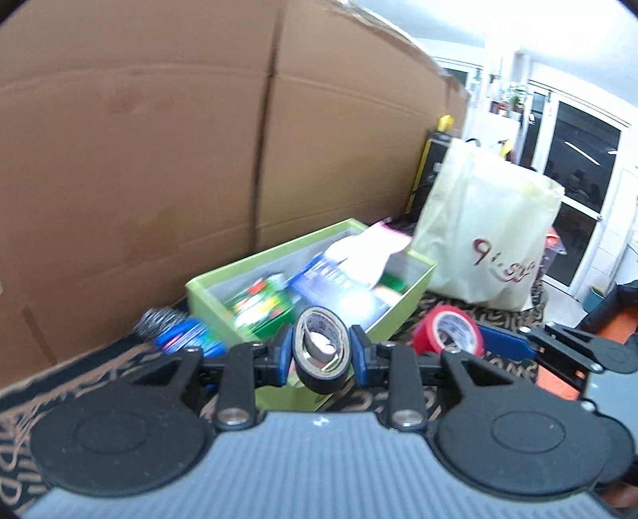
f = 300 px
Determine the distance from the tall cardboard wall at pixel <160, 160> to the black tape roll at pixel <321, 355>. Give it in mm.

around 260 mm

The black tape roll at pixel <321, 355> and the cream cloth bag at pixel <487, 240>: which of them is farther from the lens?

the cream cloth bag

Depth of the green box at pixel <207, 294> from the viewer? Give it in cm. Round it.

around 28 cm

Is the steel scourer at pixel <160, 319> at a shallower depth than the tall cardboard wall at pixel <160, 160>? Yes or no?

no

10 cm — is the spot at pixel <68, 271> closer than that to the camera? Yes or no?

no

